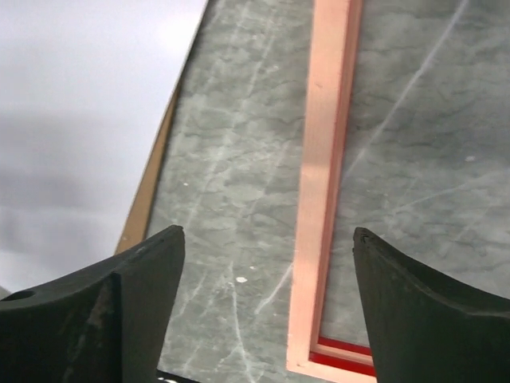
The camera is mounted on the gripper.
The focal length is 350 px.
Question: Please say whether the white sheet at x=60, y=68 lies to the right of the robot's hand.
Answer: no

Question: Determine if the wood strip at x=135, y=230 is positioned left of the end effector.
Answer: yes

Question: how much further forward from fingertips to the wood strip at x=135, y=230
Answer: 6.1cm

Question: would 21cm of forward travel leave the gripper short of the white sheet
Answer: no

